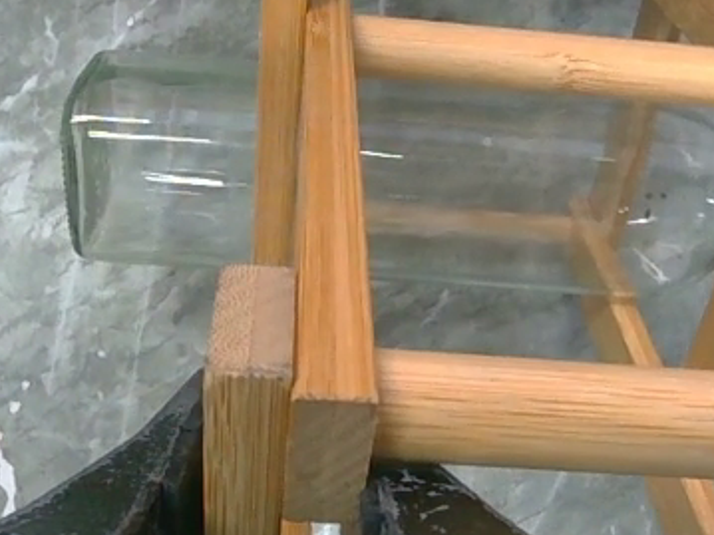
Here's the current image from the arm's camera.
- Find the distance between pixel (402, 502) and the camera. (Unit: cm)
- 9 cm
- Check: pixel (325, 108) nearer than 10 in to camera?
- yes
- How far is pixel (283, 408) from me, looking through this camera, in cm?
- 9 cm
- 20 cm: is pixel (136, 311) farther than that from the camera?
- yes
